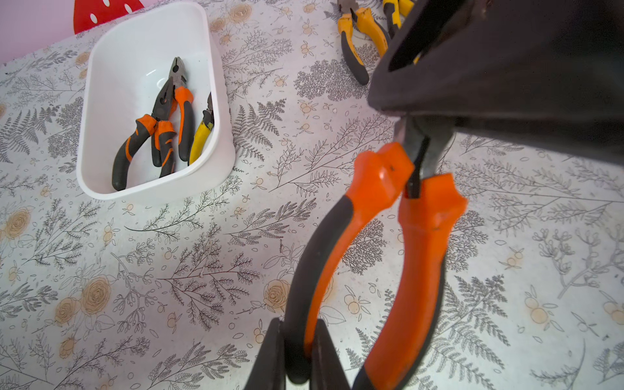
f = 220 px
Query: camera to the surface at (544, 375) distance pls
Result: The distance from the camera to the surface at (544, 375) is 16.8 centimeters.
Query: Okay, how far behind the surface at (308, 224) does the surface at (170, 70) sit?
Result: Depth-wise, the surface at (170, 70) exceeds the surface at (308, 224) by 8.2 centimeters.
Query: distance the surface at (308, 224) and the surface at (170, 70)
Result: Measured in 3D, the distance from the surface at (308, 224) to the surface at (170, 70) is 29.0 centimeters.
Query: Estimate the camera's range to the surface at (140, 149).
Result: Relative to the camera, the surface at (140, 149) sits at a depth of 29.5 centimeters.
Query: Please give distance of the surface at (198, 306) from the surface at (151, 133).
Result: The vector from the surface at (198, 306) to the surface at (151, 133) has a length of 20.8 centimeters.
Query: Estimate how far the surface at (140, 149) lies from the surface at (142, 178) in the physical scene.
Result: The actual distance between the surface at (142, 178) and the surface at (140, 149) is close to 4.4 centimeters.
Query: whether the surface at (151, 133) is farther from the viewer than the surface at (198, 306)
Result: yes
